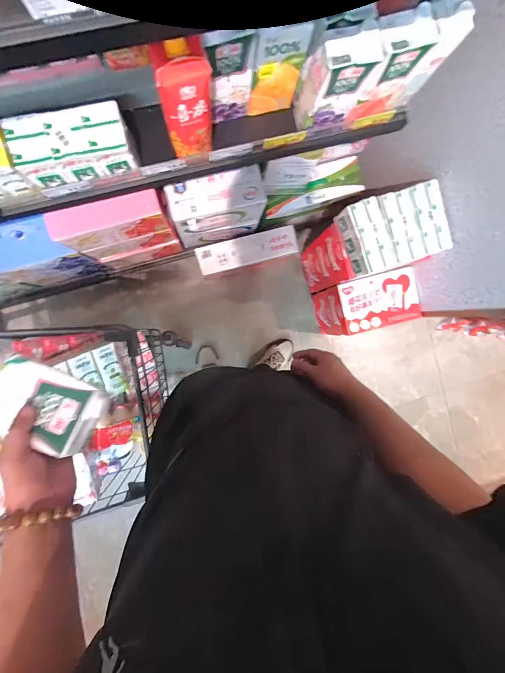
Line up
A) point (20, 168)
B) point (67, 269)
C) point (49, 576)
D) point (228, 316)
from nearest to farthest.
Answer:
point (49, 576) → point (20, 168) → point (67, 269) → point (228, 316)

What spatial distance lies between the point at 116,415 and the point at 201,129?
0.603 metres

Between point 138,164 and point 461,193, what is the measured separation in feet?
2.554

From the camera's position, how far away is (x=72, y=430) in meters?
0.394

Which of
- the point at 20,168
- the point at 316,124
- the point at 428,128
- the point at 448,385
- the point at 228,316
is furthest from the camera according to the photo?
the point at 448,385

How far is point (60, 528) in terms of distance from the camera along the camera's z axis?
371 millimetres

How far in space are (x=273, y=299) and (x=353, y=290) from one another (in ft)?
1.393

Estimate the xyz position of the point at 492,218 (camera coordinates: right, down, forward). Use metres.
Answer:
(0.567, -0.279, 0.746)

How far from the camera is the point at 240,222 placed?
40.14 inches

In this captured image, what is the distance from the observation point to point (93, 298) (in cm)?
130.0

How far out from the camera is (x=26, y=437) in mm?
382

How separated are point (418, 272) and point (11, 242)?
1219 mm

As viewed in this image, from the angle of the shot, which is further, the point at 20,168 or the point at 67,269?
the point at 67,269

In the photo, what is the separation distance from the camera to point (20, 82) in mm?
530

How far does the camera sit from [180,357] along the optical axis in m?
1.416

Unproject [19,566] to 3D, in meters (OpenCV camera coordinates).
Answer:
(-0.248, 0.244, 0.336)

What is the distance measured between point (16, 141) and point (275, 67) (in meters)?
0.461

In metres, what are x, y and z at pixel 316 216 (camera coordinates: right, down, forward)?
(0.238, -0.450, 1.184)

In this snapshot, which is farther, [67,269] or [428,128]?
[67,269]

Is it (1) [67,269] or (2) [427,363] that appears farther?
(2) [427,363]

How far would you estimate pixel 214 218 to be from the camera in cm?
94.0

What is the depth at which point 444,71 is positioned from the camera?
0.732 meters

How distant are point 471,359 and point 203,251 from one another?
4.221 feet
